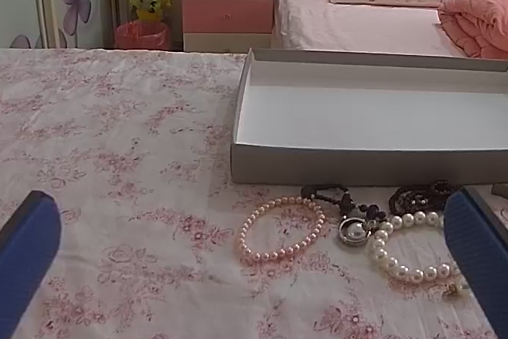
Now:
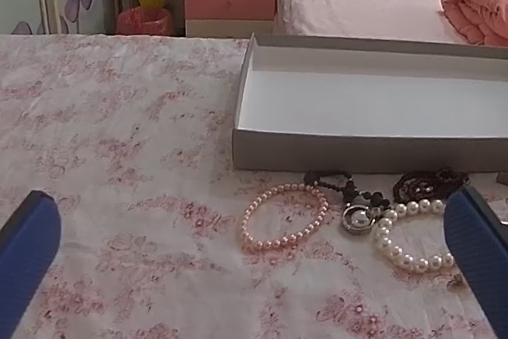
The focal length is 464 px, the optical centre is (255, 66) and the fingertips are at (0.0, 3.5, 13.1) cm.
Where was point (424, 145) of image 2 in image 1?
[420, 158]
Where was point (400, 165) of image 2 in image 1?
[396, 178]
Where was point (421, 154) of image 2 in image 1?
[417, 167]
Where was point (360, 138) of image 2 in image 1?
[358, 151]
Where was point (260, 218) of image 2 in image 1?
[257, 230]
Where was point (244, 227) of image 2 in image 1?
[242, 239]
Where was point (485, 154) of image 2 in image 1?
[481, 165]
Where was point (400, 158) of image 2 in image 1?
[397, 171]
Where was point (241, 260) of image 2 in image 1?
[239, 272]
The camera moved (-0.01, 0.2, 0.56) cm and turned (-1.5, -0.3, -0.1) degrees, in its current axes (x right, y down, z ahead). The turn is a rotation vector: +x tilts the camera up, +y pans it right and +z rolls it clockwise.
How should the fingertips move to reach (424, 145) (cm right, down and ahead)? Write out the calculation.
Match in image 1: (420, 158)
Lens distortion: too large to triangulate
Depth by eye ≈ 32.2 cm
Right of the camera ≈ 12.5 cm
Down from the camera ≈ 5.8 cm
From the fingertips = (right, down, depth) - fingertips = (12.5, 5.8, 32.2) - (0.0, 3.5, 13.1) = (12.5, 2.3, 19.1) cm
Between the fingers? no
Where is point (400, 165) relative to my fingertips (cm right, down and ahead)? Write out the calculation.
Match in image 1: (396, 178)
Lens distortion: small
Without the rotation = (396, 178) rotated by (1.5, 0.3, 0.1) degrees = (398, 166)
Disparity in x = 398 - 400 = -2 px, too small to triangulate
Depth by eye ≈ 33.1 cm
Right of the camera ≈ 10.9 cm
Down from the camera ≈ 7.4 cm
From the fingertips = (right, down, depth) - fingertips = (10.9, 7.4, 33.1) - (0.0, 3.5, 13.1) = (10.9, 3.9, 20.0) cm
Between the fingers? no
